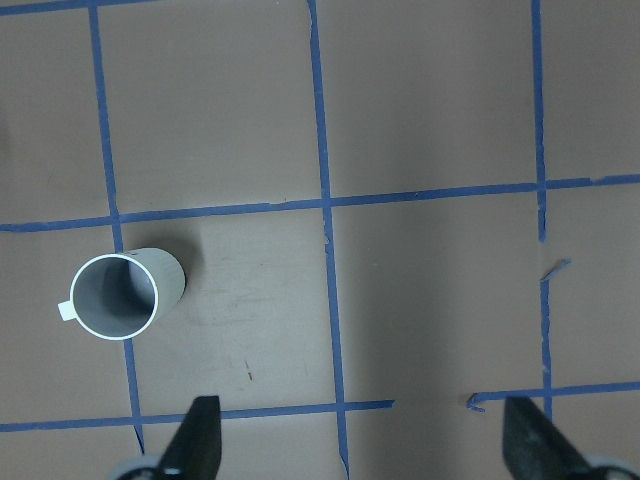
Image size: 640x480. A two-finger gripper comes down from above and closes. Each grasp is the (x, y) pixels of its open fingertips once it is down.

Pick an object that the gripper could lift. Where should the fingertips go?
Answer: [[103, 253], [145, 332]]

